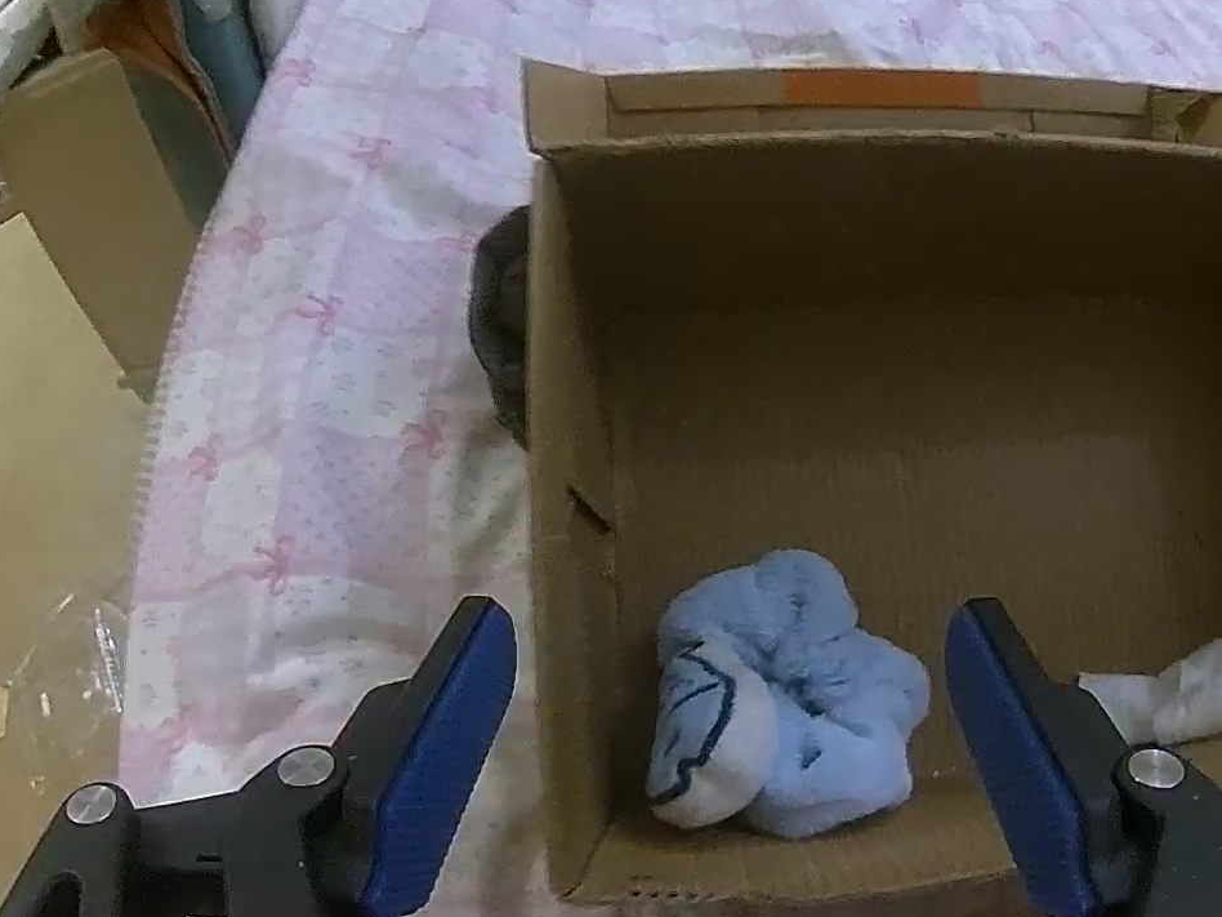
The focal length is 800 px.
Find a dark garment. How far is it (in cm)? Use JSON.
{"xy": [505, 250], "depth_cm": 31.2}
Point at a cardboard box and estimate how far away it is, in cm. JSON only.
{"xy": [1093, 355], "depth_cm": 28.5}
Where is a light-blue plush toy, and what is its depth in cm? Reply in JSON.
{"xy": [785, 722], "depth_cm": 20.2}
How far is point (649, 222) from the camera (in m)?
0.226
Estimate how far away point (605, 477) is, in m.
0.256
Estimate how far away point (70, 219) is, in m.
0.629
